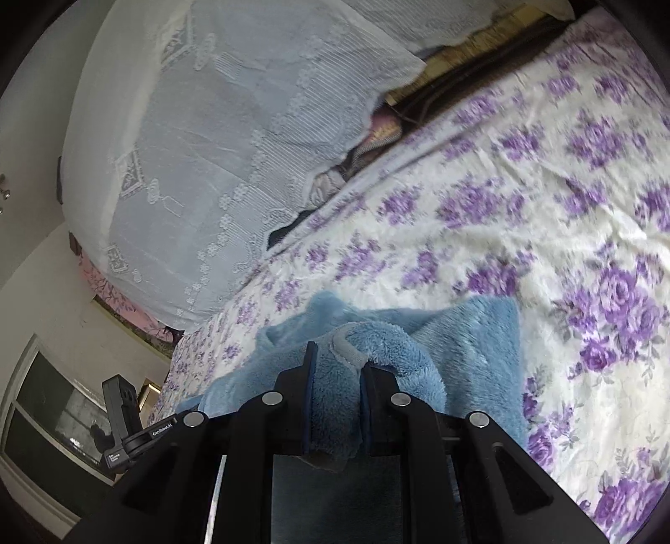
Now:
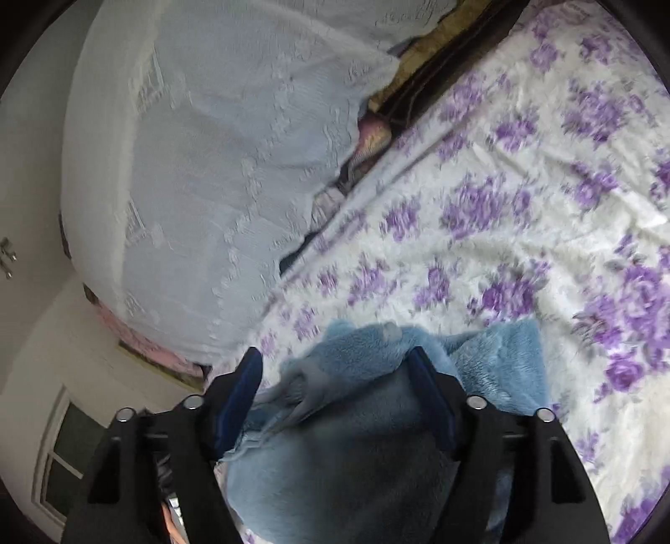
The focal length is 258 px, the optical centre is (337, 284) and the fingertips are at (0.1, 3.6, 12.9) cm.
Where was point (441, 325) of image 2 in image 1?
[425, 302]
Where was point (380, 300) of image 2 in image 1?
[368, 277]
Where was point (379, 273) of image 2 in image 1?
[369, 253]
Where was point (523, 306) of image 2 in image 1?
[505, 290]
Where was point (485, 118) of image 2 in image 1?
[494, 129]
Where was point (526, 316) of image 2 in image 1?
[507, 297]
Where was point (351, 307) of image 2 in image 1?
[337, 282]
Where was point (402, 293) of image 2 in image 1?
[391, 272]
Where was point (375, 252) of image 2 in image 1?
[369, 233]
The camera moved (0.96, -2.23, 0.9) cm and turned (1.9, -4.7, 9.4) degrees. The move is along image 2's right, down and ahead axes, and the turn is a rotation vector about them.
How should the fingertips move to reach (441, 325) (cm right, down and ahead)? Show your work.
Same point in image 1: (425, 302)
Lens distortion: small
Without the rotation = (425, 302) rotated by (-1.9, 4.7, -9.4) degrees = (452, 294)
Parallax in y = 294 − 325 = -31 px
Pixels from centre = 294 − 284 = 10 px
Depth = (focal length × move down − pixels from centre × move ahead) / parallax = (258 × (-2.23) − 10 × 0.9) / (-31) = (-575.34 − 9) / (-31) = -584.34 / (-31) = 18.8 cm
Right of the camera ≈ 8.1 cm
Down from the camera ≈ 3.2 cm
From the fingertips = (right, down, depth) − fingertips = (8.1, 3.2, 18.8) − (0.1, 3.6, 12.9) = (8.0, -0.4, 5.9) cm
Would the fingertips close on that exact spot? no
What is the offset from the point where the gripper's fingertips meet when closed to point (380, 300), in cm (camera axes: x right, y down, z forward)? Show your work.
Same point in image 1: (368, 277)
Lens distortion: small
Without the rotation = (368, 277) rotated by (-1.9, 4.7, -9.4) degrees = (389, 279)
Parallax in y = 279 − 300 = -21 px
Pixels from centre = 279 − 284 = -5 px
Depth = (focal length × move down − pixels from centre × move ahead) / parallax = (258 × (-2.23) − (-5) × 0.9) / (-21) = (-575.34 − (-4.5)) / (-21) = -570.84 / (-21) = 27.2 cm
Right of the camera = (x − centre x) × depth / focal length = (380 − 337) × 27.2 / 258 = 4.5 cm
Down from the camera = (y − centre y) × depth / focal length = (300 − 284) × 27.2 / 258 = 1.7 cm
From the fingertips = (right, down, depth) − fingertips = (4.5, 1.7, 27.2) − (0.1, 3.6, 12.9) = (4.4, -1.9, 14.3) cm
Would the fingertips close on that exact spot? no
